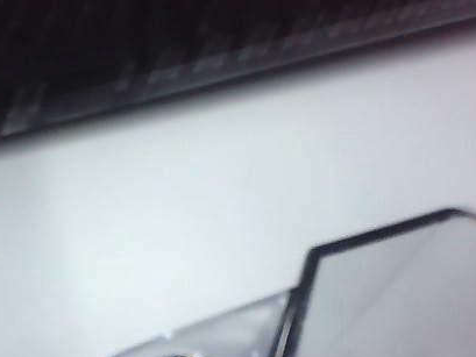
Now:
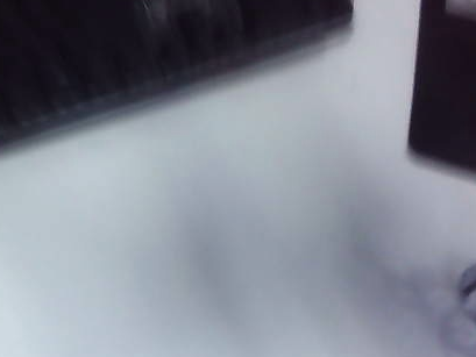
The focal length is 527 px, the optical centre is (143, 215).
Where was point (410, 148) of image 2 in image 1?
out of view
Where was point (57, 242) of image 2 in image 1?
[192, 220]
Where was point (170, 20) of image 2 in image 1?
out of view
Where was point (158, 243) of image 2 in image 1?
[339, 228]
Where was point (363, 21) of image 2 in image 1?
out of view
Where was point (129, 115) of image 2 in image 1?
[286, 89]
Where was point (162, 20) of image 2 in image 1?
out of view
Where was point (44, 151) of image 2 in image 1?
[178, 123]
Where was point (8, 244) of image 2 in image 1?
[127, 219]
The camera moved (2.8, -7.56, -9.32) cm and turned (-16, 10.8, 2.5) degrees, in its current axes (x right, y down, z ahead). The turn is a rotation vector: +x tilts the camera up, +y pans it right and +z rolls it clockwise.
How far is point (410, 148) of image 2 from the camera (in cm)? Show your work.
In image 1: out of view, so can't triangulate
Depth ≈ 35.3 cm
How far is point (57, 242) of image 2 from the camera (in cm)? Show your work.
In image 1: (192, 220)
Lens distortion: small
With the camera's turn undone = (192, 220) rotated by (16, -10.8, -2.5) degrees = (89, 69)
Shift in y = 69 - 242 = -173 px
Pixels from centre = 69 - 215 = -146 px
Depth = (focal length * move down - pixels from centre * move ahead) / shift = (527 * (-7.56) - (-146) * (-9.32)) / (-173) = (-3984.12 - 1360.72) / (-173) = -5344.84 / (-173) = 30.9 cm
